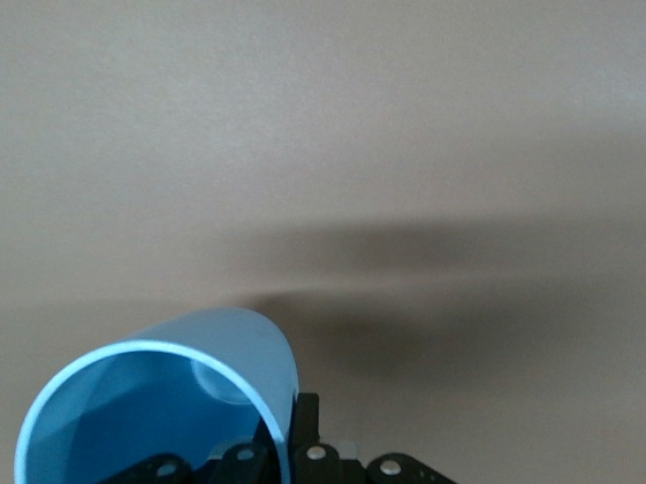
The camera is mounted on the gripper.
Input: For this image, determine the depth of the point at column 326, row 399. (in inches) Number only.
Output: 11.0
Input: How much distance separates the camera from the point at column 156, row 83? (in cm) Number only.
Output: 24.2
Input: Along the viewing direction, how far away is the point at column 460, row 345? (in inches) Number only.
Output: 10.9
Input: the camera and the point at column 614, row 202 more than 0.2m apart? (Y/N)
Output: Y
